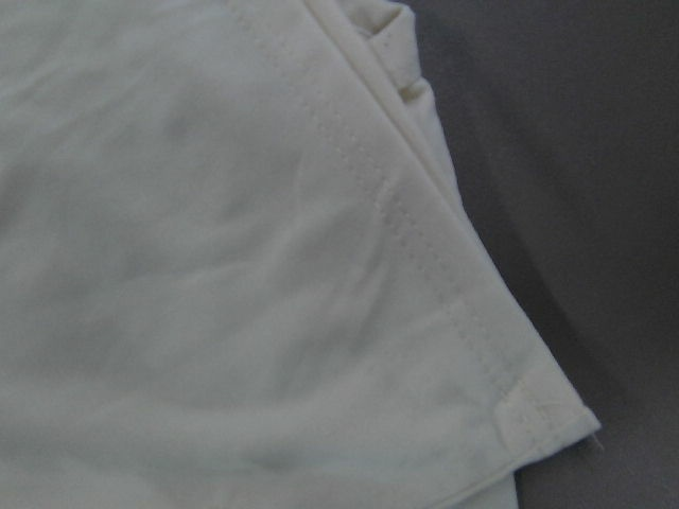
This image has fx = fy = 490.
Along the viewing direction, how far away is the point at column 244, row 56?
About 15.2 cm.
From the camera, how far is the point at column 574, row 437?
Somewhere near 14.5 cm.
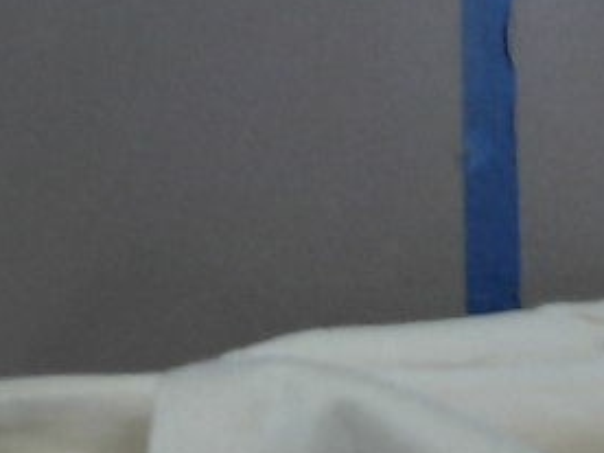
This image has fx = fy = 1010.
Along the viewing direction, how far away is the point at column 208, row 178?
About 18.1 cm.
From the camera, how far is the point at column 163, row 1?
Somewhere near 18.3 cm.
